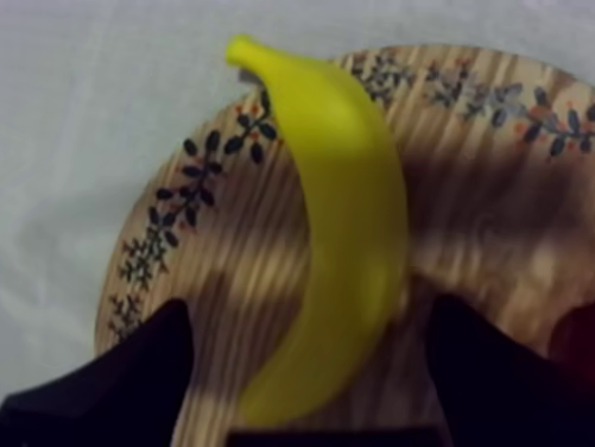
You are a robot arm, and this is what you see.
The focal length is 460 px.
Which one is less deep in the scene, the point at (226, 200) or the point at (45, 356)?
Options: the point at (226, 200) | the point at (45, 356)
the point at (226, 200)
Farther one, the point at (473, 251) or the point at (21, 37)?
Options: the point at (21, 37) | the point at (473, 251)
the point at (21, 37)
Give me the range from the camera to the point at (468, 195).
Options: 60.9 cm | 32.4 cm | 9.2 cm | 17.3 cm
17.3 cm
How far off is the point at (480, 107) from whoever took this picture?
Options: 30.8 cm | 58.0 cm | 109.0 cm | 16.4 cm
16.4 cm
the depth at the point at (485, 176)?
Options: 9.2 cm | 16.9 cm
16.9 cm
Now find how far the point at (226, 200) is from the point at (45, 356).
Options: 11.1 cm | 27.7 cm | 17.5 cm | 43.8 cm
17.5 cm
